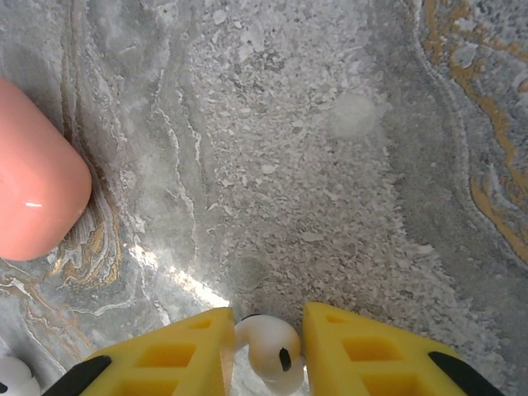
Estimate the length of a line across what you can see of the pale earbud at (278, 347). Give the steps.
Actual span ≈ 1.5 cm
Endpoints: (251, 367), (297, 334)
Span in the image = √((297 - 251)² + (367 - 334)²) = 57 px
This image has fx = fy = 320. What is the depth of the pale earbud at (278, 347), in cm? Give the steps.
Distance from the camera = focal length × actual span / span in the image = 320 × 1.5 / 57 = 8.4 cm
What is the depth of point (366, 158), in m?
0.09
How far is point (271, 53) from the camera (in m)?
0.09
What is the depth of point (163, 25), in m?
0.10
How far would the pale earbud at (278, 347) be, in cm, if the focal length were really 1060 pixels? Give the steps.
Distance from the camera = focal length × actual span / span in the image = 1060 × 1.5 / 57 = 27.9 cm
